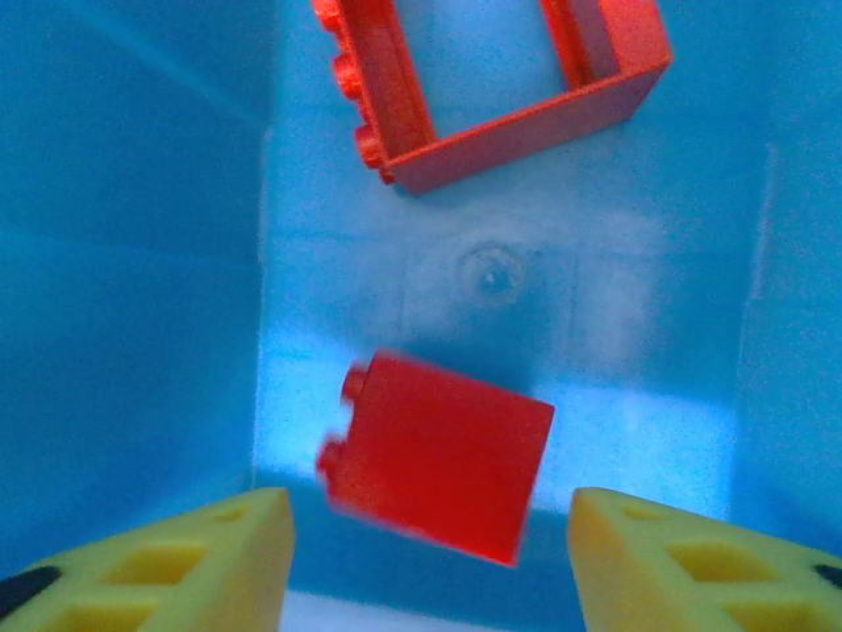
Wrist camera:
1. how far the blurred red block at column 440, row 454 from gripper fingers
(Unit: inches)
It's 0.6 inches.
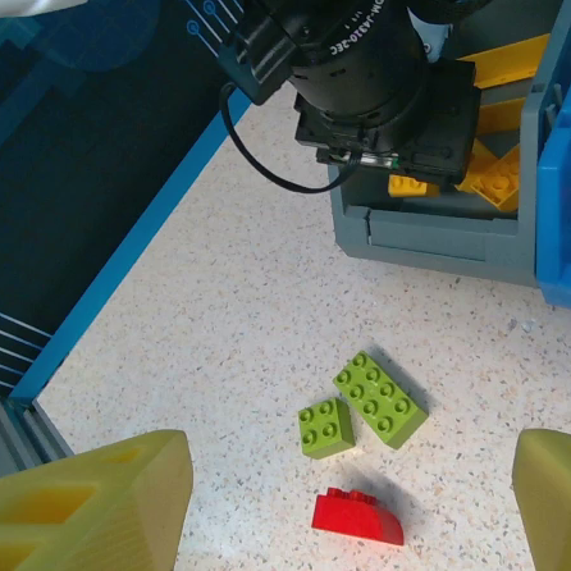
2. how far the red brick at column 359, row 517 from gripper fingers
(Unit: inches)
It's 8.8 inches.
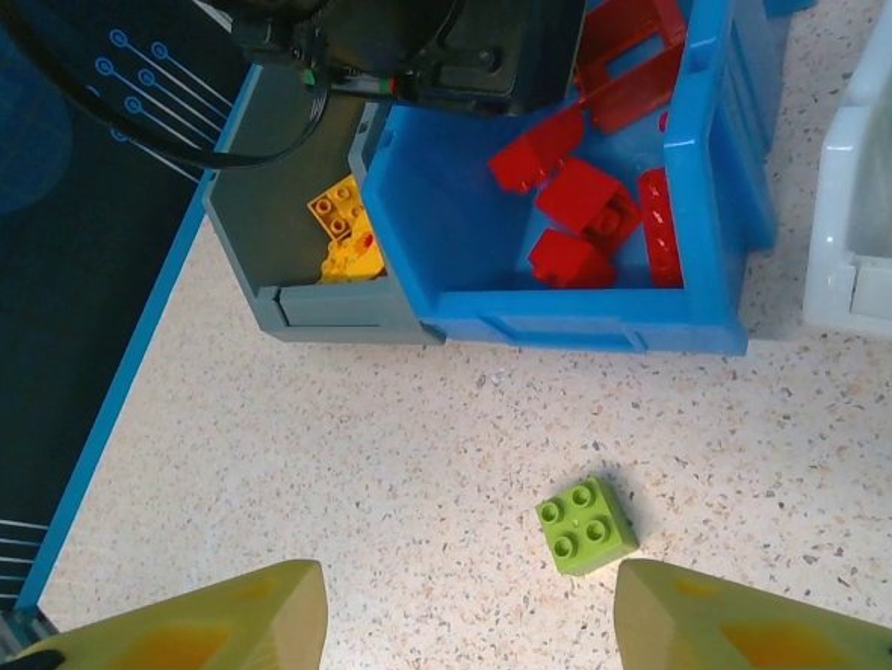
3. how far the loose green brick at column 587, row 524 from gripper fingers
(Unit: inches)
It's 6.4 inches.
